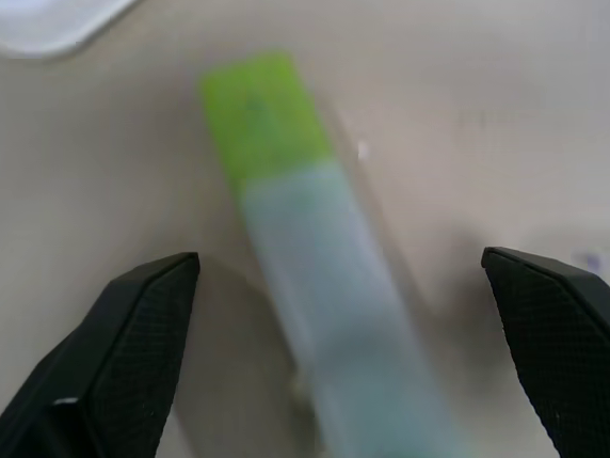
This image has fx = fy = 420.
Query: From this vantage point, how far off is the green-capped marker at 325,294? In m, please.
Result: 0.088
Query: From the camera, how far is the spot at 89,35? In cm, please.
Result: 11.8
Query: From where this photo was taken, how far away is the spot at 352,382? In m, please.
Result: 0.082
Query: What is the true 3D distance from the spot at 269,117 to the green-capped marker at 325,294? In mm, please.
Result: 43
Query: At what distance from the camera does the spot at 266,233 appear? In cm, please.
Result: 9.2
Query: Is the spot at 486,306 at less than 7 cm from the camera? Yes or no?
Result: no
